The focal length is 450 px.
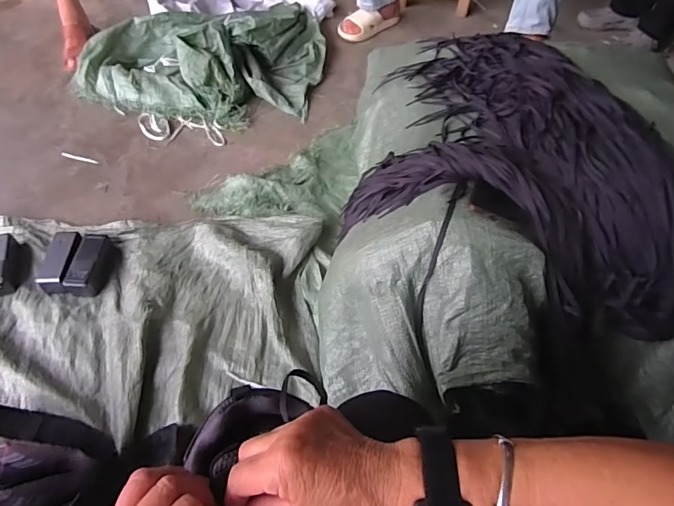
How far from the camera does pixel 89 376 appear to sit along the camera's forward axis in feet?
2.841

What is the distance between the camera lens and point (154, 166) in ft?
3.977

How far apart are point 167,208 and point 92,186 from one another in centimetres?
23.4

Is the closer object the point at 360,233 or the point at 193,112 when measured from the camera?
the point at 360,233

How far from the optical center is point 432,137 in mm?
849

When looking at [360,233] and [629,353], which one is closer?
[360,233]

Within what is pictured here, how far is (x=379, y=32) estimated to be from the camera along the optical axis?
170.7 centimetres

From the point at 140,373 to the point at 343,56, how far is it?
49.97 inches

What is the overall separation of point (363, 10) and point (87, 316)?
1.384 metres

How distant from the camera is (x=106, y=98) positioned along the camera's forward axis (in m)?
1.317

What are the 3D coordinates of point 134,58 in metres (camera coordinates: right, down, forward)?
(-0.672, -0.649, 1.474)

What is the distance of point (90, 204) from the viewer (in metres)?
1.121

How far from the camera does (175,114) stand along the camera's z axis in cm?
129.4

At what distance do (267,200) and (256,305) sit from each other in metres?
0.279

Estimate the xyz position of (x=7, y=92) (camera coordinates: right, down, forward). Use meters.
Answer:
(-1.036, -0.506, 1.402)

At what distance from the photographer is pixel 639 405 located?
0.829m

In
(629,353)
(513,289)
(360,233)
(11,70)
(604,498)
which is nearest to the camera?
(604,498)

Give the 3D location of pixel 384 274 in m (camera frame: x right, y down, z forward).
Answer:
(0.073, 0.032, 0.684)

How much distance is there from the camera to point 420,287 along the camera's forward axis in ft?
2.201

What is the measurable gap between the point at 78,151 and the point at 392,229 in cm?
100.2

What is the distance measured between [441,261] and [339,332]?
0.225 metres

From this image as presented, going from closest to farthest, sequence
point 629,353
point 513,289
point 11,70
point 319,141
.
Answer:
point 513,289 < point 629,353 < point 319,141 < point 11,70

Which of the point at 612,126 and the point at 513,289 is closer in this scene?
the point at 513,289
